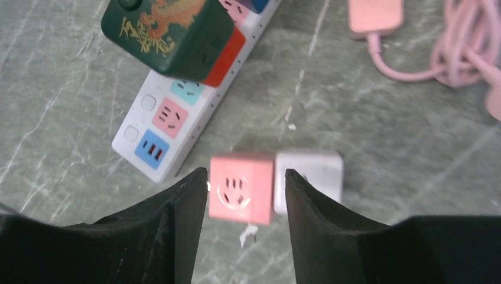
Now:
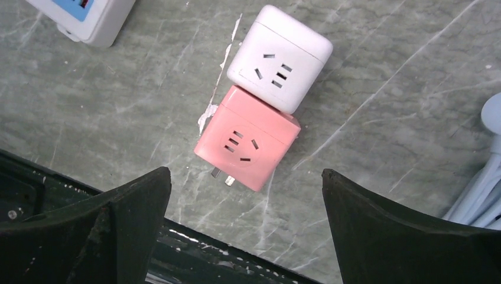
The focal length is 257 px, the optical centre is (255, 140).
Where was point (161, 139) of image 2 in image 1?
[209, 250]
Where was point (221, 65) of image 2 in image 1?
hidden
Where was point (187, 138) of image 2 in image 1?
[231, 251]
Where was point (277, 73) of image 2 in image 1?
hidden
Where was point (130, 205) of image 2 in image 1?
on the gripper
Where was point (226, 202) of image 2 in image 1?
out of view
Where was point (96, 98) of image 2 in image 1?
hidden
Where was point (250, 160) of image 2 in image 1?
out of view
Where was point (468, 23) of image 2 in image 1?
[468, 166]
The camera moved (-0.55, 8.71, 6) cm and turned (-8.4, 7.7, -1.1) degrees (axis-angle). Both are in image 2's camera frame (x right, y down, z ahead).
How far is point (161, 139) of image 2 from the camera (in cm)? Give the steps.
In image 1: (209, 250)
Lens distortion: small
With the camera's turn undone = (209, 250) rotated by (8.4, -7.7, 1.1) degrees = (174, 209)
Parallax in y = 209 − 139 = 70 px
Pixels from centre = 209 − 140 = 69 px
Depth = (focal length × move down − pixels from centre × move ahead) / parallax = (257 × 8.71 − 69 × 6) / 70 = (2238.47 − 414) / 70 = 1824.47 / 70 = 26.1 cm
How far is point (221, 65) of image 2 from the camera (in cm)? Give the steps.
In image 1: hidden, so can't triangulate
Depth by eye ≈ 23.6 cm
